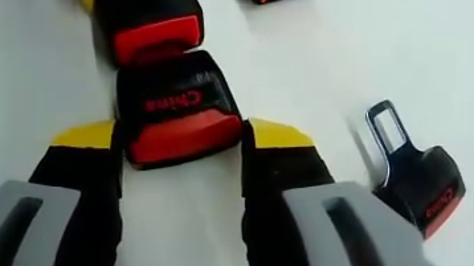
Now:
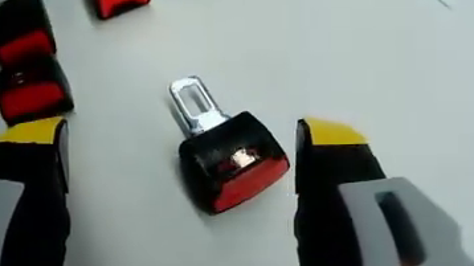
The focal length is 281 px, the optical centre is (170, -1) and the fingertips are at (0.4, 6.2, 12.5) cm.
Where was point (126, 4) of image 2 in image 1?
out of view
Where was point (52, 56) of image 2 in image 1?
[202, 51]
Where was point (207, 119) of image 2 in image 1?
[403, 154]
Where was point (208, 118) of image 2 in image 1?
[404, 152]
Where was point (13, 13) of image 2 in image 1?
out of view
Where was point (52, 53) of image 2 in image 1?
[199, 46]
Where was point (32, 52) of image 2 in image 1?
[175, 42]
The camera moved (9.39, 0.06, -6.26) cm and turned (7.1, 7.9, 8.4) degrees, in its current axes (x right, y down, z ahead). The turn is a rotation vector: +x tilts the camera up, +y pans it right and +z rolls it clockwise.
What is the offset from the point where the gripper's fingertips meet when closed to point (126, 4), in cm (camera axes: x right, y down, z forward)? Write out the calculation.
Match in image 1: out of view, so can't triangulate
Estimated depth ≈ 24.7 cm
Right of the camera = (x − centre x) × depth ÷ focal length = (126 − 170) × 24.7 ÷ 281 = -3.9 cm
Down from the camera = (y − centre y) × depth ÷ focal length = (4 − (-1)) × 24.7 ÷ 281 = 0.4 cm
From the fingertips = (right, down, depth) − fingertips = (-3.9, 0.4, 24.7) − (0.4, 6.2, 12.5) = (-4.3, -5.8, 12.2) cm
Between the fingers? no
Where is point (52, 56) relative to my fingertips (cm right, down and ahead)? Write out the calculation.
Match in image 1: (202, 51)
Lens distortion: too large to triangulate
Estimated depth ≈ 19.6 cm
Right of the camera ≈ -8.9 cm
Down from the camera ≈ 4.3 cm
From the fingertips = (right, down, depth) − fingertips = (-8.9, 4.3, 19.6) − (0.4, 6.2, 12.5) = (-9.3, -1.9, 7.1) cm
Between the fingers? no
